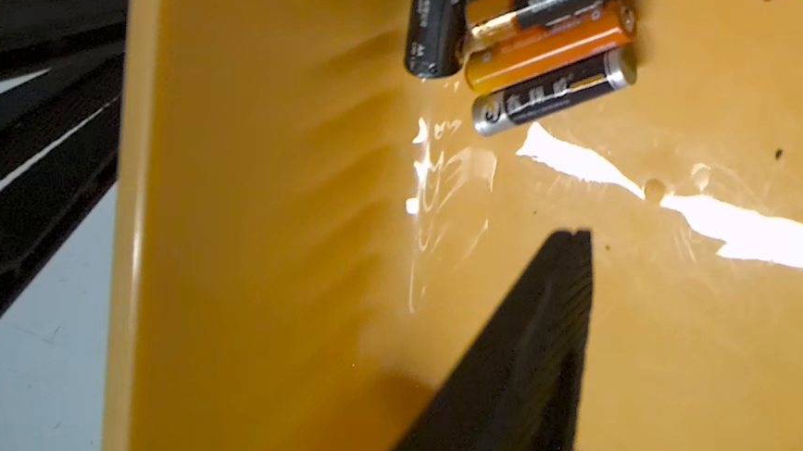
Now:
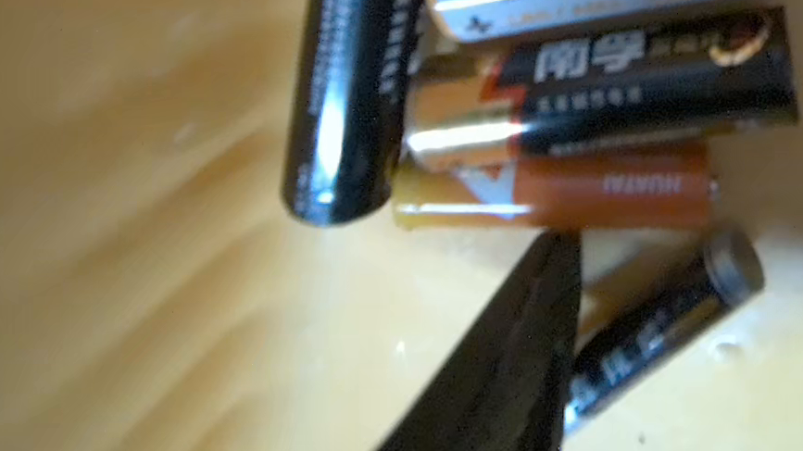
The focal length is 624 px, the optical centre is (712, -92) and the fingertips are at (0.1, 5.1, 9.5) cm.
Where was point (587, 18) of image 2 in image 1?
out of view
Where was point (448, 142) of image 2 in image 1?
[486, 26]
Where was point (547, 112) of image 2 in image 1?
[532, 3]
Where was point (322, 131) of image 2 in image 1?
[424, 23]
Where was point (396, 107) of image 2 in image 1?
[460, 13]
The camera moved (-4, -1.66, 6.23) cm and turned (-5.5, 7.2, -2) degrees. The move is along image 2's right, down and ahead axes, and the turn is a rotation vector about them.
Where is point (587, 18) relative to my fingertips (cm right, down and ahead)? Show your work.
Match in image 1: out of view, so can't triangulate
Depth by eye: about 7.9 cm
Right of the camera = (x - centre x) * depth / focal length = (587 - 712) * 7.9 / 624 = -1.6 cm
Down from the camera = (y - centre y) * depth / focal length = (18 - (-92)) * 7.9 / 624 = 1.4 cm
Offset = (right, down, depth) - fingertips = (-1.6, 1.4, 7.9) - (0.1, 5.1, 9.5) = (-1.7, -3.7, -1.6) cm
Is that point where the fingertips would close? no
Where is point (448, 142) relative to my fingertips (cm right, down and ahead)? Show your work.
Match in image 1: (486, 26)
Lens distortion: small
With the camera's turn undone = (486, 26) rotated by (5.5, -7.2, 2) degrees = (393, -40)
Disparity in y = -40 - 142 = -182 px
Pixels from centre = -40 - (-92) = 52 px
Depth = (focal length * move down - pixels from centre * move ahead) / disparity = (624 * (-1.66) - 52 * 6.23) / (-182) = (-1035.84 - 323.96) / (-182) = -1359.8 / (-182) = 7.5 cm
Right of the camera: about -3.2 cm
Down from the camera: about 2.6 cm
Offset = (right, down, depth) - fingertips = (-3.2, 2.6, 7.5) - (0.1, 5.1, 9.5) = (-3.3, -2.5, -2.0) cm
Is that point where the fingertips would close? no
